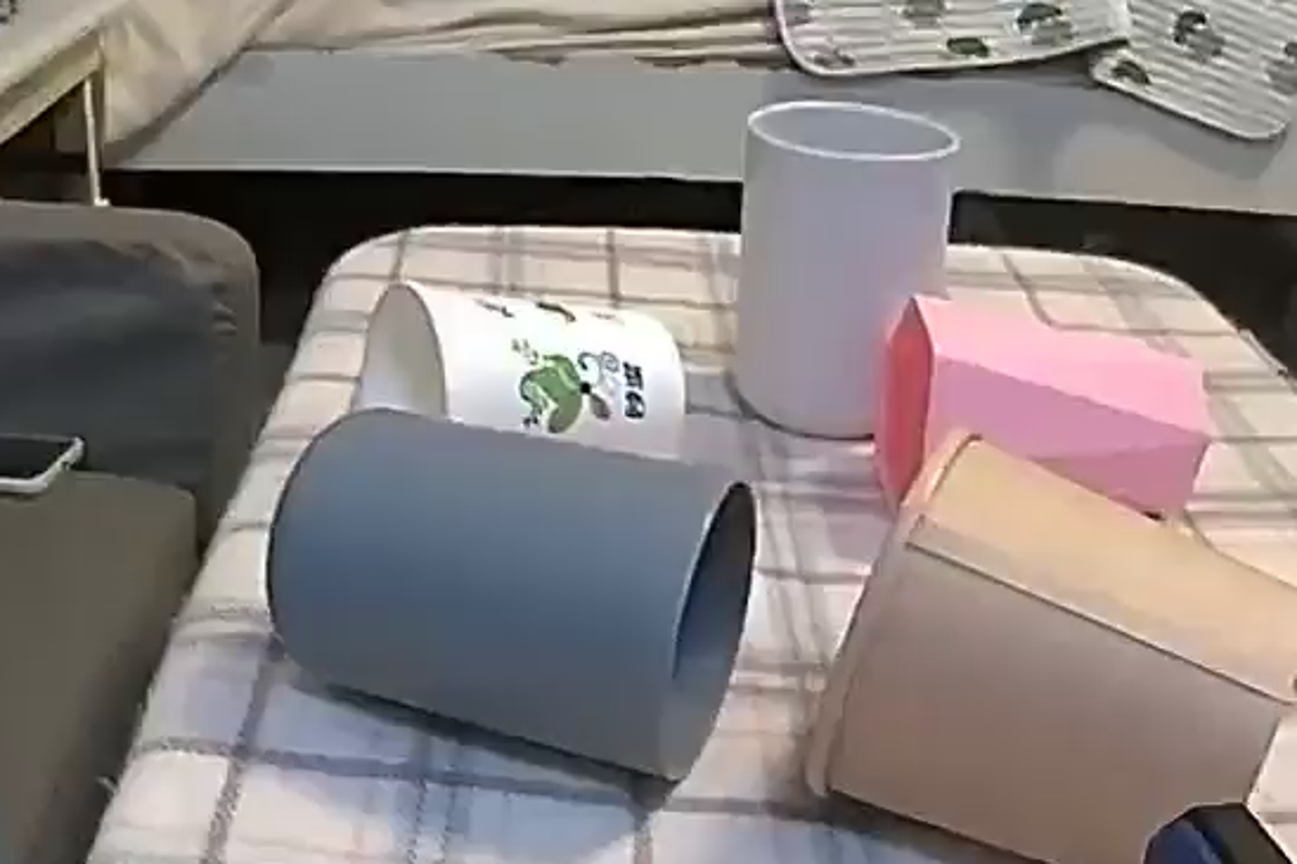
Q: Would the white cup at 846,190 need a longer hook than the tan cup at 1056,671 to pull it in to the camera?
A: Yes
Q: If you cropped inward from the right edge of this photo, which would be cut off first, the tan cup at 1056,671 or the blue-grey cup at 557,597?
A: The tan cup
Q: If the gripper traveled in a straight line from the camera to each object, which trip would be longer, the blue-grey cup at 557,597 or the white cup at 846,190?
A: The white cup
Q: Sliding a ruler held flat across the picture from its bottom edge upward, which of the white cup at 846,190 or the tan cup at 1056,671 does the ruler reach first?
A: The tan cup
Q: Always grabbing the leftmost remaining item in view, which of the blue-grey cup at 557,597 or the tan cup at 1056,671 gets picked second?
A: The tan cup
